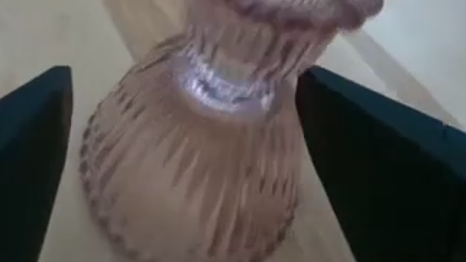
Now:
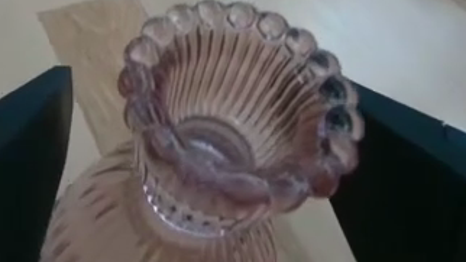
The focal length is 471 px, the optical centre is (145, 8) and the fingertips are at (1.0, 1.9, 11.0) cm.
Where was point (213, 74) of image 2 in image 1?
out of view
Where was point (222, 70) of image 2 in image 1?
out of view
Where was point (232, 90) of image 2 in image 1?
out of view
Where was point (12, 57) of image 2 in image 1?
out of view
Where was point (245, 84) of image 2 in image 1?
out of view
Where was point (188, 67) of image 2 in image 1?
out of view
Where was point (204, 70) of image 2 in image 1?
out of view
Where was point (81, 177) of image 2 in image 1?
[117, 86]
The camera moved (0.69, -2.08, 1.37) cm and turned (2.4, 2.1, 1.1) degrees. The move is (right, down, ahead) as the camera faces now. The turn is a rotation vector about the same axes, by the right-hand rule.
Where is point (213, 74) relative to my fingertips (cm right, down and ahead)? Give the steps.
In image 1: out of view, so can't triangulate
Estimated depth ~ 9.2 cm
Right of the camera = (x - centre x) * depth / focal length = (213 - 145) * 9.2 / 471 = 1.3 cm
Down from the camera = (y - centre y) * depth / focal length = (74 - 8) * 9.2 / 471 = 1.3 cm
From the fingertips = (right, down, depth) - fingertips = (1.3, 1.3, 9.2) - (1.0, 1.9, 11.0) = (0.3, -0.6, -1.8) cm
Between the fingers? maybe
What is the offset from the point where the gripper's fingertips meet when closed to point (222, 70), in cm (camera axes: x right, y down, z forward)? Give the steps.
In image 1: out of view, so can't triangulate
Estimated depth ~ 9.1 cm
Right of the camera = (x - centre x) * depth / focal length = (222 - 145) * 9.1 / 471 = 1.5 cm
Down from the camera = (y - centre y) * depth / focal length = (70 - 8) * 9.1 / 471 = 1.2 cm
From the fingertips = (right, down, depth) - fingertips = (1.5, 1.2, 9.1) - (1.0, 1.9, 11.0) = (0.5, -0.7, -1.9) cm
Between the fingers? maybe
